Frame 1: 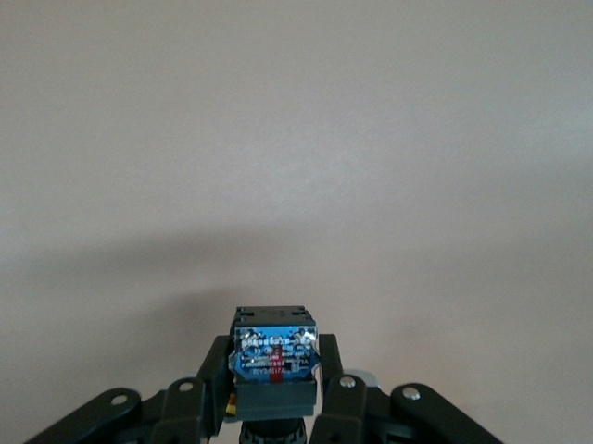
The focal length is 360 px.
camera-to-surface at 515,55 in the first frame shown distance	33.0 cm.
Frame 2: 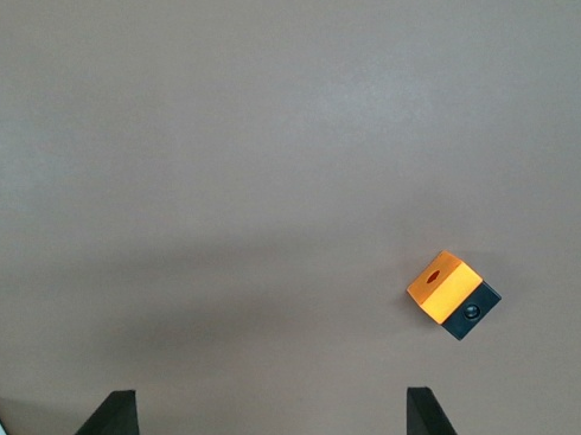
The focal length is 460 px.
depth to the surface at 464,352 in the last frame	60.2 cm.
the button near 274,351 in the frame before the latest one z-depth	14.4 cm.
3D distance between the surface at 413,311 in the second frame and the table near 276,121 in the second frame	30.1 cm.
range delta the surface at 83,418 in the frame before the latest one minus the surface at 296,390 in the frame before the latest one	-4.3 cm.
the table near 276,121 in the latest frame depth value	57.1 cm.
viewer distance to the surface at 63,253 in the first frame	28.9 cm.
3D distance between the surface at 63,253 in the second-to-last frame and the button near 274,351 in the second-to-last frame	23.5 cm.
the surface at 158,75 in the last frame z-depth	56.8 cm.
